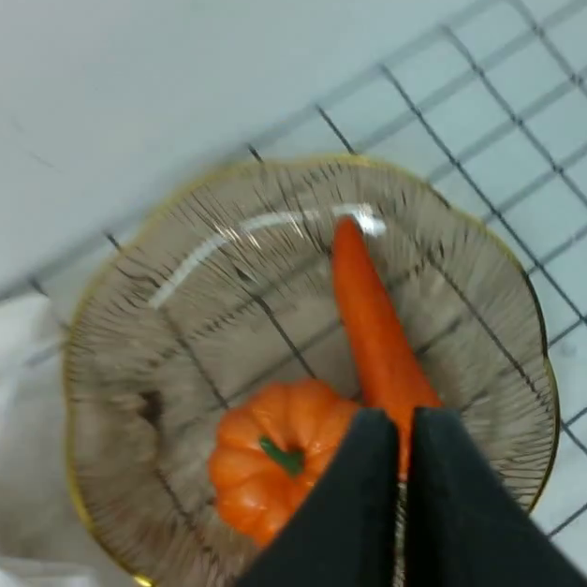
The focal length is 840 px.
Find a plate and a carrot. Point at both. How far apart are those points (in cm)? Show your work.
Plate: pixel (208, 316), depth ≈ 44.8 cm
Carrot: pixel (395, 384), depth ≈ 41.0 cm
Offset across the image ≈ 10.3 cm
Depth offset = 44.8 − 41.0 = 3.8 cm
Straight-line distance = √(offset across the image² + depth offset²) = √(10.3² + 3.8²) = 11.0 cm
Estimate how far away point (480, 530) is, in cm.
8.2
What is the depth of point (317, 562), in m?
0.076
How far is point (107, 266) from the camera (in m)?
0.418
